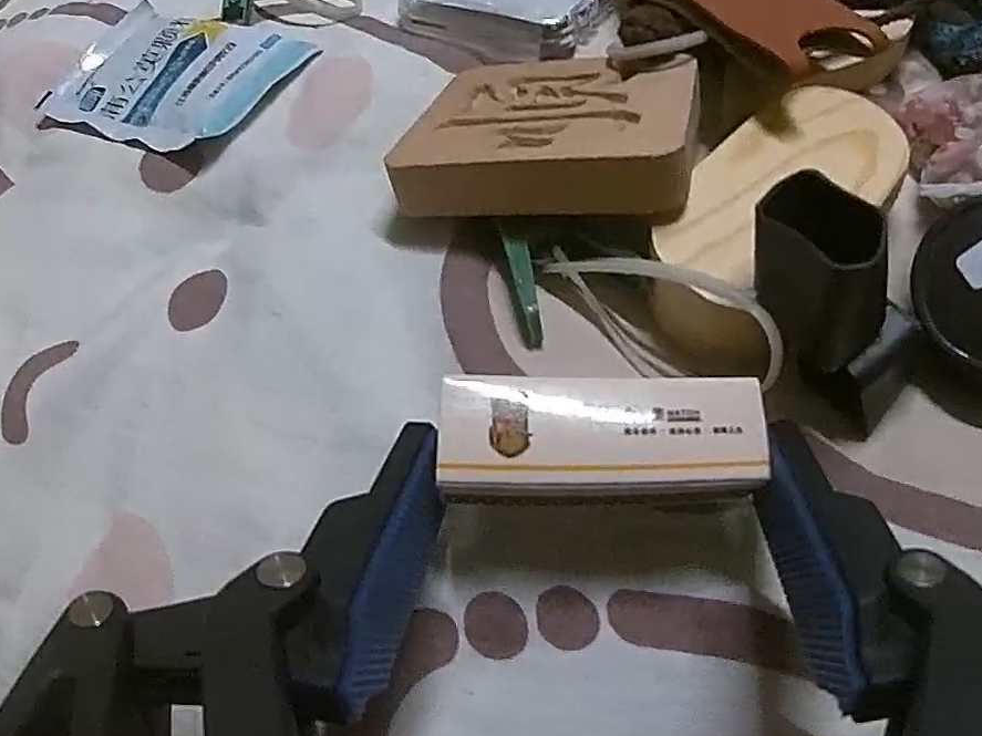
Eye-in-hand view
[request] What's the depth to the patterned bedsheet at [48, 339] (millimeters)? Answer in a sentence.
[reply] Along the camera's viewing axis, the patterned bedsheet at [48, 339] is 135 mm out.
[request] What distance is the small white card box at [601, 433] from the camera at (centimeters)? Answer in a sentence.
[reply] The camera is separated from the small white card box at [601, 433] by 10.7 cm.
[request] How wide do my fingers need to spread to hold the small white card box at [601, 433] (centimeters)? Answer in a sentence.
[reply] The width across the small white card box at [601, 433] works out to 2.0 cm.
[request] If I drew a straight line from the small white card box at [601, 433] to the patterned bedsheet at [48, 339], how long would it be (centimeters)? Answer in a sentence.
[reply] A string stretched from the small white card box at [601, 433] to the patterned bedsheet at [48, 339] would measure 14.6 cm.
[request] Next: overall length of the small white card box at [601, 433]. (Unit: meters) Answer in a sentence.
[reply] The object referred to as the small white card box at [601, 433] is roughly 0.054 m long.
